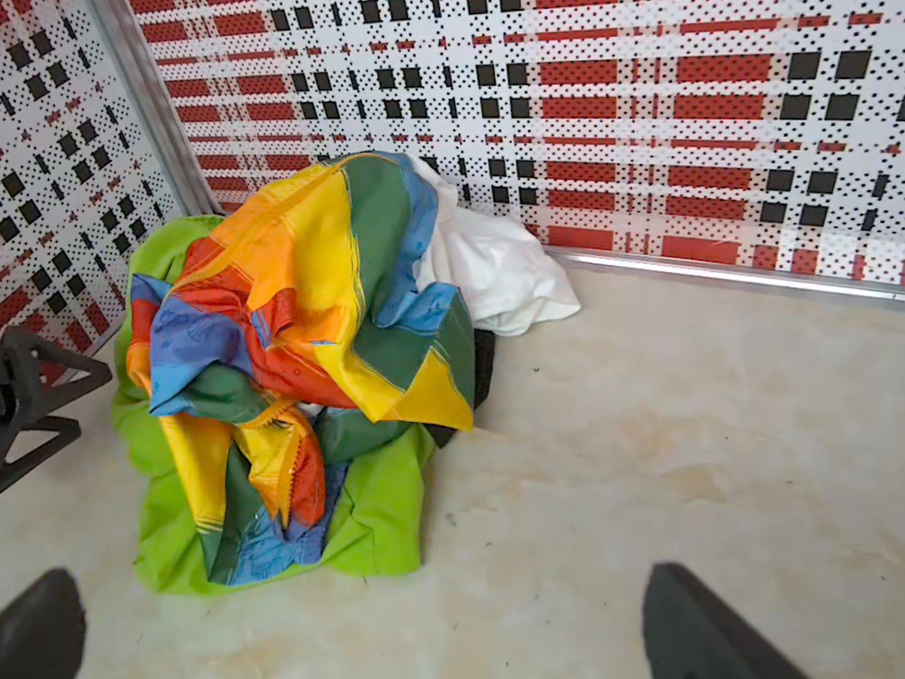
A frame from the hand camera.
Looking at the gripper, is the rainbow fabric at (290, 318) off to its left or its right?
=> Left for the rainbow fabric.
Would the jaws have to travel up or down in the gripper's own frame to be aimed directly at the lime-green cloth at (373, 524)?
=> Move the gripper down.
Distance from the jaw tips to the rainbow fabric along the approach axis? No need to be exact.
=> Roughly 276 millimetres.
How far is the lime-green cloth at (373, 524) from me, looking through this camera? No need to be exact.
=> Maybe 412 millimetres.
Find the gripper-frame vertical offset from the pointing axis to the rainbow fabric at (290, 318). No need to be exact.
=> Move the gripper 120 millimetres down.
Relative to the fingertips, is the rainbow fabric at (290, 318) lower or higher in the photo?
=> In the photo, the rainbow fabric at (290, 318) appears higher than the fingertips.
